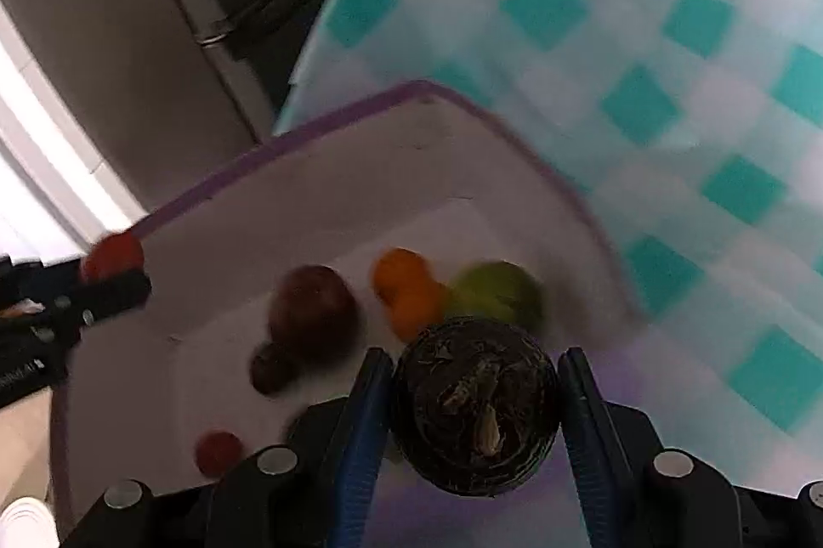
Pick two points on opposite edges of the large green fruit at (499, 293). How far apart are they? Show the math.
True size ≈ 5.4 cm
Edges: (450, 283), (542, 302)
Size in the image = √((542 − 450)² + (302 − 283)²) = 94 px
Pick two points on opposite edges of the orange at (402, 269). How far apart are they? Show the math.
True size ≈ 4.0 cm
Edges: (372, 285), (424, 259)
Size in the image = √((424 − 372)² + (285 − 259)²) = 58 px
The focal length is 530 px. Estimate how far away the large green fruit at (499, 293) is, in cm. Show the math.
Distance = focal length × true size ÷ size in the image = 530 × 5.4 ÷ 94 = 30.4 cm
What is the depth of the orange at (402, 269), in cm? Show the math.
Distance = focal length × true size ÷ size in the image = 530 × 4.0 ÷ 58 = 36.6 cm
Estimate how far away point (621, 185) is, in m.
0.40
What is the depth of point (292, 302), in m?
0.31
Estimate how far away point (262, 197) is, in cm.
36.0
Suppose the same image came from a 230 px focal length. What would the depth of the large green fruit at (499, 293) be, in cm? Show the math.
Distance = focal length × true size ÷ size in the image = 230 × 5.4 ÷ 94 = 13.2 cm
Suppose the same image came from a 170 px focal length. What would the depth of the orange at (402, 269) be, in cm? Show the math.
Distance = focal length × true size ÷ size in the image = 170 × 4.0 ÷ 58 = 11.7 cm
